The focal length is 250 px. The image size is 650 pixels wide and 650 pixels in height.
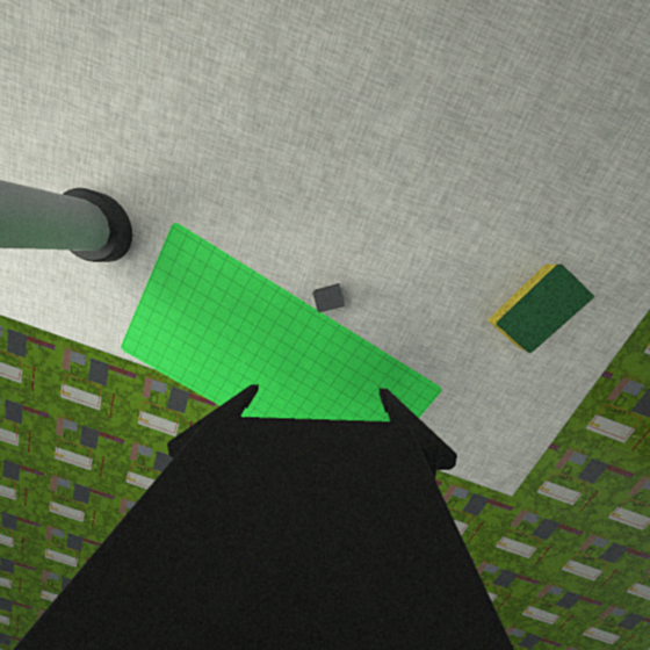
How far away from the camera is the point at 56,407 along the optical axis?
3.903 ft

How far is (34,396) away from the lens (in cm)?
117.9

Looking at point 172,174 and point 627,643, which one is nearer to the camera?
point 172,174

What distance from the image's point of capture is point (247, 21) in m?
0.27

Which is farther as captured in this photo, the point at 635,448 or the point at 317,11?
the point at 635,448

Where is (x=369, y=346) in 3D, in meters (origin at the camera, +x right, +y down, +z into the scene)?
(0.065, 0.031, 0.356)

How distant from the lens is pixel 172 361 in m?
0.38

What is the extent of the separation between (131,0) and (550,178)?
516 mm

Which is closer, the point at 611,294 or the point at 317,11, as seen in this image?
the point at 317,11

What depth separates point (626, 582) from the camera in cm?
128.1

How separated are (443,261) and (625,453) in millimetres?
1555

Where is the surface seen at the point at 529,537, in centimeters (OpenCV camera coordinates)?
(103.1, 107.2, 124.1)

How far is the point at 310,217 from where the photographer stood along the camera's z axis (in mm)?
318

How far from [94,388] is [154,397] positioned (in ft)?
0.94

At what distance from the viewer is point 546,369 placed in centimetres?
35.2

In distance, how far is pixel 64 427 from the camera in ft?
3.99

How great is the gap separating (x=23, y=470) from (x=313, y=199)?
207.3cm
